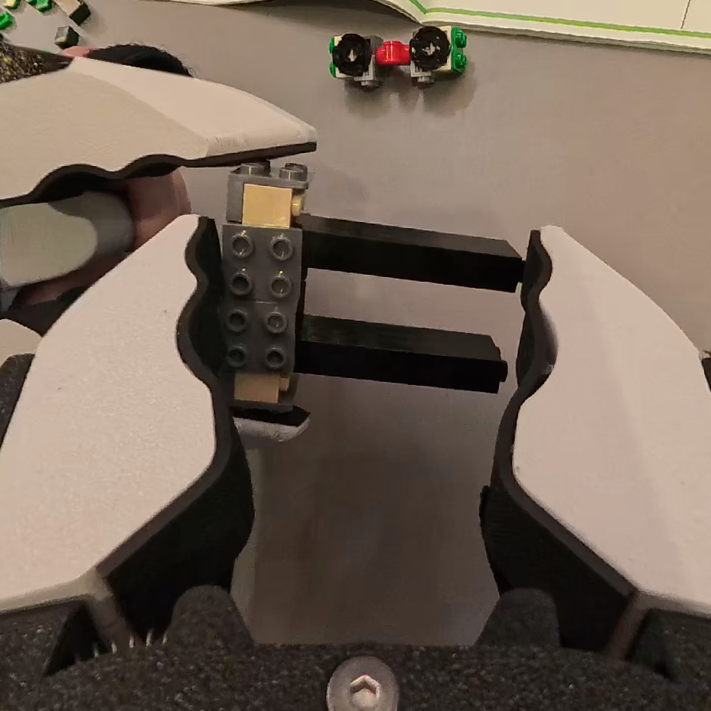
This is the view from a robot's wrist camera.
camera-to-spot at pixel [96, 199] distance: 194 millimetres
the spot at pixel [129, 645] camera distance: 72 millimetres
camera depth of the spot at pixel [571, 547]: 68 millimetres
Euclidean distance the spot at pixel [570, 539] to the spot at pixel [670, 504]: 13 millimetres
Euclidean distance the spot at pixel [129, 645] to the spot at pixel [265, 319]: 70 millimetres
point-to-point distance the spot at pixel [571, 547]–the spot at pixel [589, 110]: 197 millimetres
